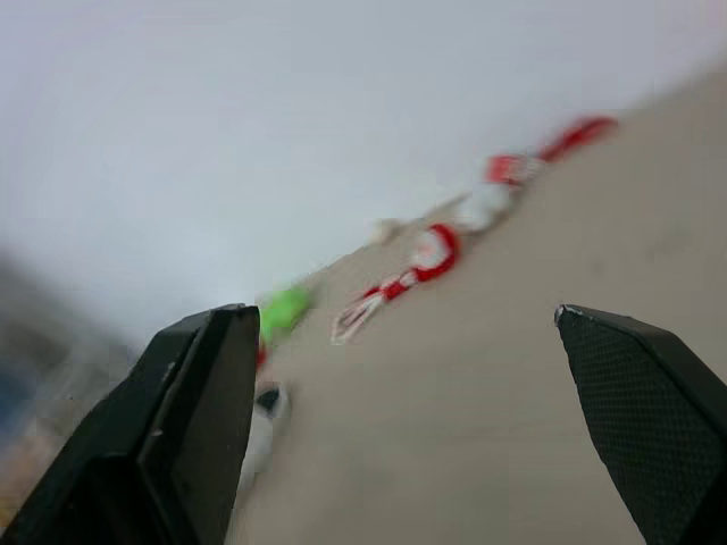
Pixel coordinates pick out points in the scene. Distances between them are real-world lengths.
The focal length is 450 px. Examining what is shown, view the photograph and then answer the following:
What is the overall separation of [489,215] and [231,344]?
1.617 ft

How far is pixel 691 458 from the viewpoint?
63mm

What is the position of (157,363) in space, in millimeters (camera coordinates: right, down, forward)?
(-32, 14, 68)

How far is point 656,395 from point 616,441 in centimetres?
1.6

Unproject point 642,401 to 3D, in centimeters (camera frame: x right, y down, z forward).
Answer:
(4.6, 2.1, 7.4)

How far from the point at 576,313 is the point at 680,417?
0.109 feet

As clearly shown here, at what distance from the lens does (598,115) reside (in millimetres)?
551

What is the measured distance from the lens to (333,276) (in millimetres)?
798

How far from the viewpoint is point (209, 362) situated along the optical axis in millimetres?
70

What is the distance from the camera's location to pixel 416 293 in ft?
1.749

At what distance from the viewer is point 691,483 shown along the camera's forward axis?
0.063 meters

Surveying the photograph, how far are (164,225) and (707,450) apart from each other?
0.920 metres

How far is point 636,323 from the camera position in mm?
82

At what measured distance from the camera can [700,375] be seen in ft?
0.223

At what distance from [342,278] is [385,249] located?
94mm

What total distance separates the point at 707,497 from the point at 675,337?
0.085 ft

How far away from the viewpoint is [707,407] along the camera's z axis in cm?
6.1

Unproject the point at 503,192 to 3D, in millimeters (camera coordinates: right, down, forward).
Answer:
(170, -102, 542)
